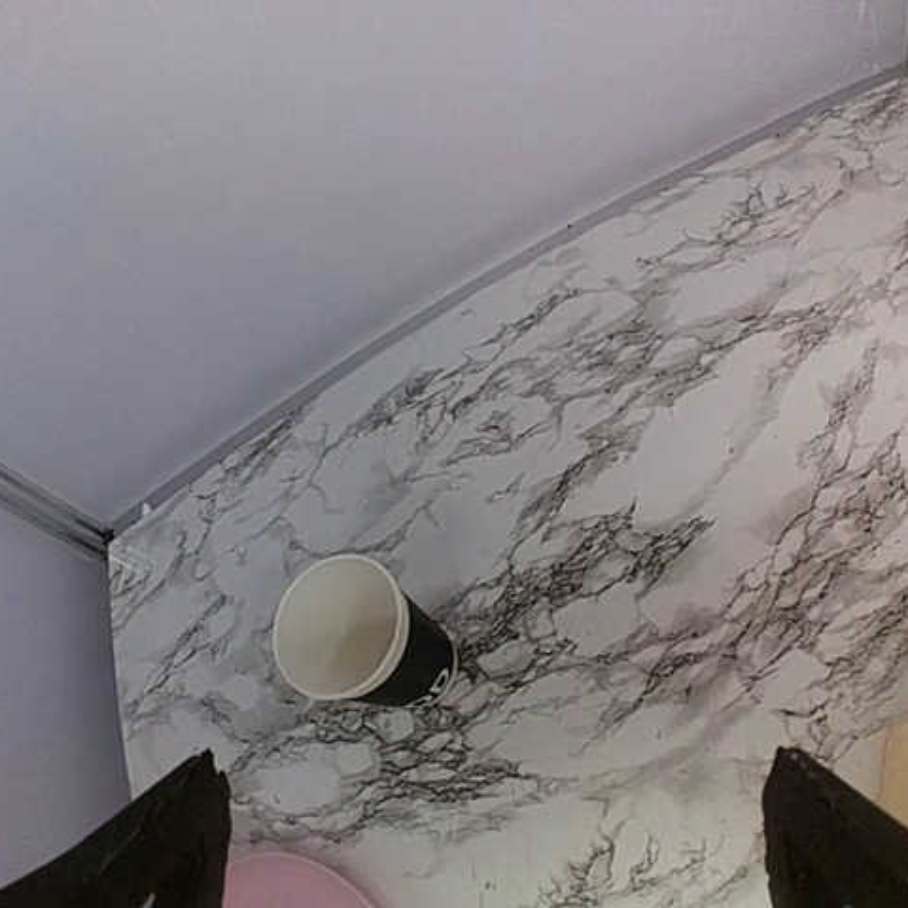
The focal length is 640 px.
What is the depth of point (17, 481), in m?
0.573
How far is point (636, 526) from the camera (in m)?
0.429
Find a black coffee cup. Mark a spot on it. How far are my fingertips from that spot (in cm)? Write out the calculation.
Where the fingertips would meet: at (494, 799), depth ~ 9.3 cm
Black coffee cup: at (352, 638), depth ~ 35.2 cm
Forward = object depth - fingertip depth = 35.2 - 9.3 = 25.9 cm
Right of the fingertips ~ -7.9 cm
Down from the fingertips ~ 4.5 cm
Total distance = sqrt(forward**2 + right**2 + down**2) = sqrt(25.9**2 + (-7.9)**2 + 4.5**2) = 27.4 cm
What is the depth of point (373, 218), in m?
0.541
